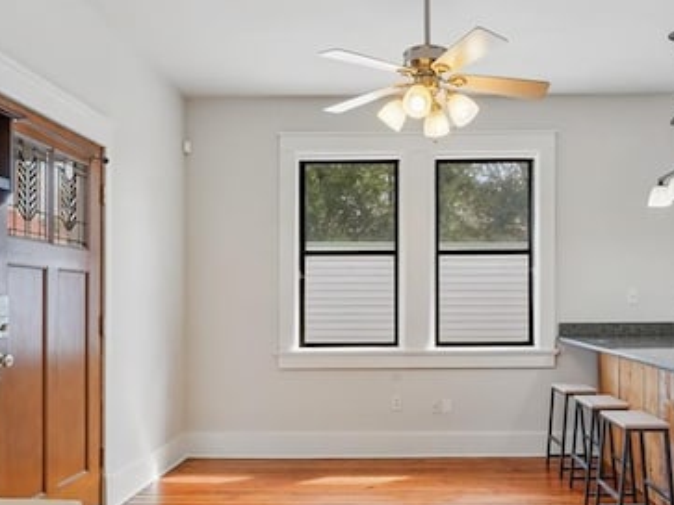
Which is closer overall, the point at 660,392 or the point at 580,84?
the point at 660,392

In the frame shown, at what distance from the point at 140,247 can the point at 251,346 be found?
3.91 ft

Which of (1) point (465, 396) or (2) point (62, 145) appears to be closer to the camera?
(2) point (62, 145)

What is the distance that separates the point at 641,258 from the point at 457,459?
6.71 ft

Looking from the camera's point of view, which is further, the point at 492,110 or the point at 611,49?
the point at 492,110

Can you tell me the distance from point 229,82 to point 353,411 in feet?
8.35

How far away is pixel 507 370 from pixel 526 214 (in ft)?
3.93

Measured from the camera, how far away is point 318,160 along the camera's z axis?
17.3 ft

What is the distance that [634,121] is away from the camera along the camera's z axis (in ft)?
16.1

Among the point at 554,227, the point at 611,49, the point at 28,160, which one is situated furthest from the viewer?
the point at 554,227

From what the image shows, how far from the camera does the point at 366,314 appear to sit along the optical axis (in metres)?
5.17

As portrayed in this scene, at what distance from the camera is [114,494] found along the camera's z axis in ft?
13.2

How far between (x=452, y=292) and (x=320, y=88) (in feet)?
5.86

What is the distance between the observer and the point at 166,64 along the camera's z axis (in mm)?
4639

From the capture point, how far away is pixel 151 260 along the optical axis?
4648 millimetres

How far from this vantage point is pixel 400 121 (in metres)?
3.02

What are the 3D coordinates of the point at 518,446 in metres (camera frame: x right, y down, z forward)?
(1.36, 1.45, 4.88)

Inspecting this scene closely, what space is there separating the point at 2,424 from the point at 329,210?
2.79 meters

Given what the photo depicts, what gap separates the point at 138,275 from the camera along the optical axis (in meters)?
4.44

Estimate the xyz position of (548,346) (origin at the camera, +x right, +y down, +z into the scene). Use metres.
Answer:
(1.59, 0.70, 4.89)

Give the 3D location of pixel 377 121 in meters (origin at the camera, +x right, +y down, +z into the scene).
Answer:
(0.32, -0.98, 5.14)

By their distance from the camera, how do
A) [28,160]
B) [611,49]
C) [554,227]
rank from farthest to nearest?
[554,227] > [611,49] > [28,160]

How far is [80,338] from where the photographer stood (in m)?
3.74
